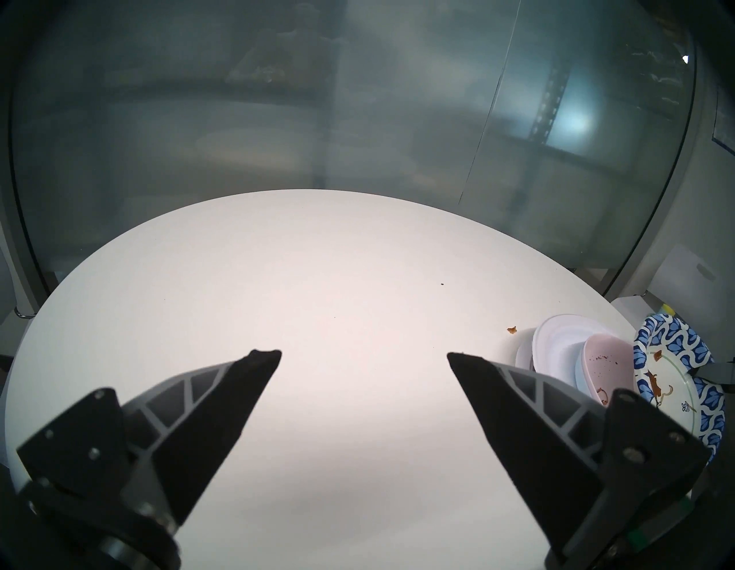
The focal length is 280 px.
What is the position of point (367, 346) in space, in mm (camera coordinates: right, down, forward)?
(2, 70, 305)

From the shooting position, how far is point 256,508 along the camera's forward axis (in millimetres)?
163

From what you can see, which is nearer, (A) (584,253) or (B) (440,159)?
(B) (440,159)

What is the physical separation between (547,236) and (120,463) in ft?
4.520

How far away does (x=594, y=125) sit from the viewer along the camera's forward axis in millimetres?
835

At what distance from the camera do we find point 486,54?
64.4 centimetres

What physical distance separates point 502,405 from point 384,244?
0.440 m

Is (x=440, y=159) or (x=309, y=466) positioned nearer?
(x=309, y=466)

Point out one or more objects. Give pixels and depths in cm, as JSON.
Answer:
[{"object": "crumb", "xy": [511, 329], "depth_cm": 37.0}]

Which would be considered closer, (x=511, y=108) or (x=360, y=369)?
(x=360, y=369)

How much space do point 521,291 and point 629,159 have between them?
1127 mm

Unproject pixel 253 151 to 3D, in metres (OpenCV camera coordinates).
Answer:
(-0.287, -0.337, 0.678)

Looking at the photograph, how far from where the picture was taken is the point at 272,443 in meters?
0.201

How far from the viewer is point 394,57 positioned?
0.615 metres

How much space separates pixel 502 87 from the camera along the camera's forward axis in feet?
2.321

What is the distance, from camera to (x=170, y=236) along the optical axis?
408 mm

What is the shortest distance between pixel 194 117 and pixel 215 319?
57.7 cm

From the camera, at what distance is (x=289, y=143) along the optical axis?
0.688 meters
